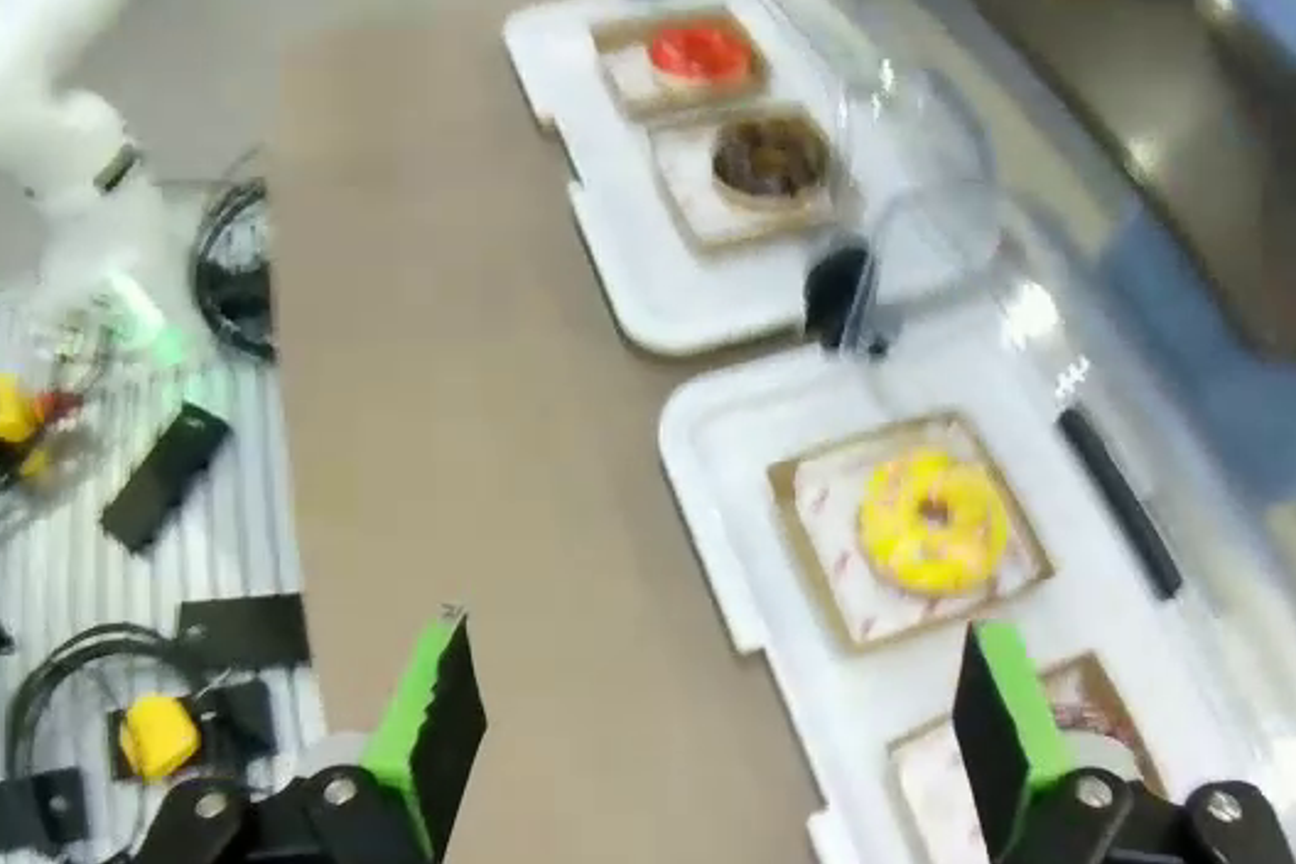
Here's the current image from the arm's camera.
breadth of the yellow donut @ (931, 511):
0.091 m
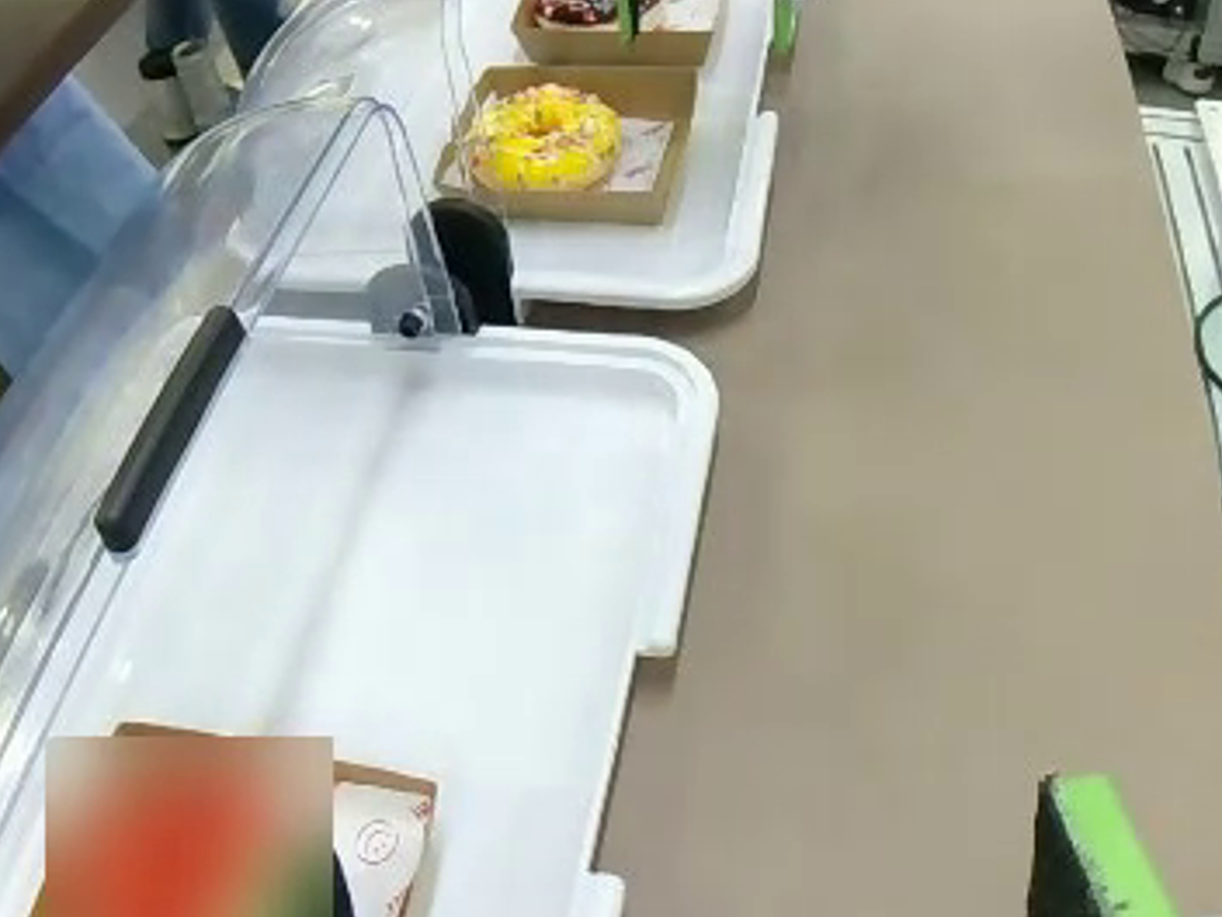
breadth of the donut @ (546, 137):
0.092 m
